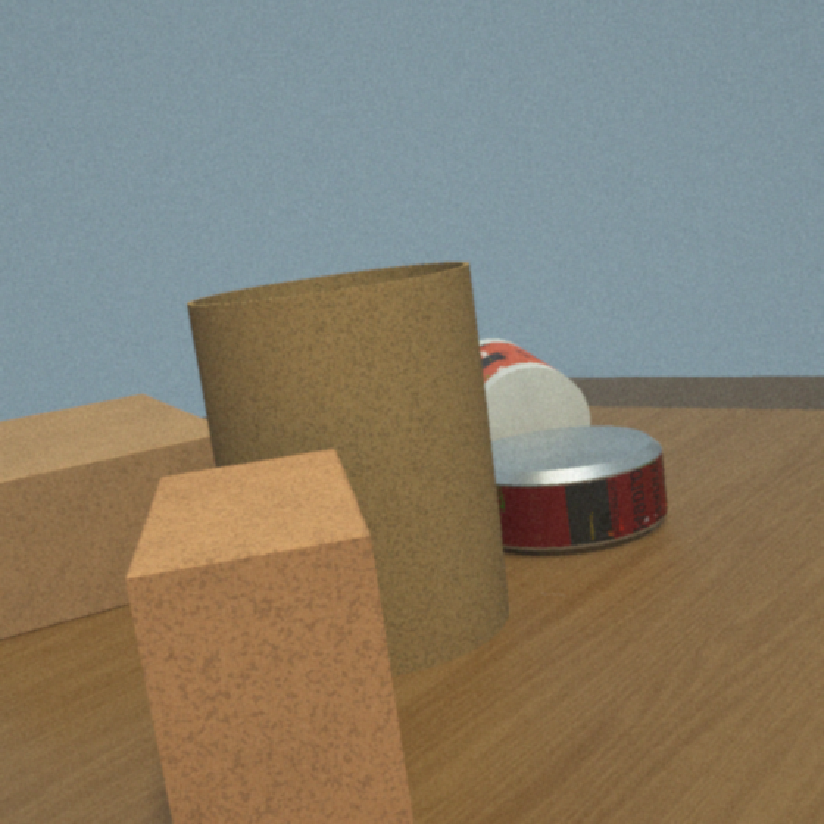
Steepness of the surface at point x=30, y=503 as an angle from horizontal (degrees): 90
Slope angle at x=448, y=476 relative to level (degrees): 89
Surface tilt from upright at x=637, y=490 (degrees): 0
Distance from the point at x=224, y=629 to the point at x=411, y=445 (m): 0.120
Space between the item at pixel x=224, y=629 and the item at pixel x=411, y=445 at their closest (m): 0.015
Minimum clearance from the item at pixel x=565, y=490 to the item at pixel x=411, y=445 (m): 0.027
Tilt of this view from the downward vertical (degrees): 79
